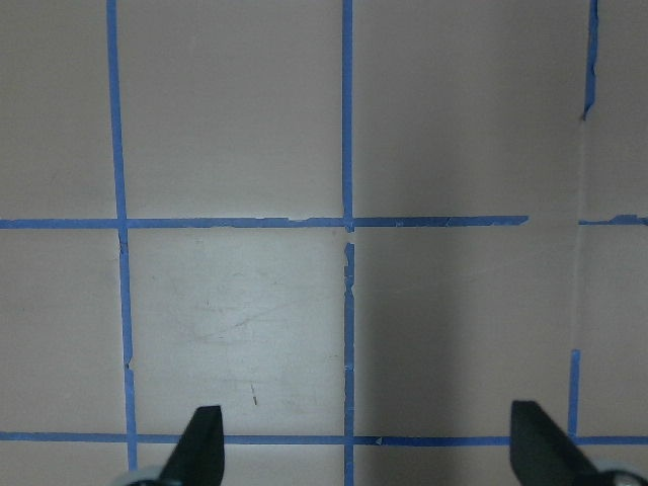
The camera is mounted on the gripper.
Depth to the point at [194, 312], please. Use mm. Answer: The point at [194, 312] sits about 505 mm away.
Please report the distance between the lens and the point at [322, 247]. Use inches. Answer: Roughly 19.5 in from the viewpoint.
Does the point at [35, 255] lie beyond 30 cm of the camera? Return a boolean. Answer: True
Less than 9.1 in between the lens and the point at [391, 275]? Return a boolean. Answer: False
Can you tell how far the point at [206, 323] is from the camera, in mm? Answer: 506 mm from the camera.
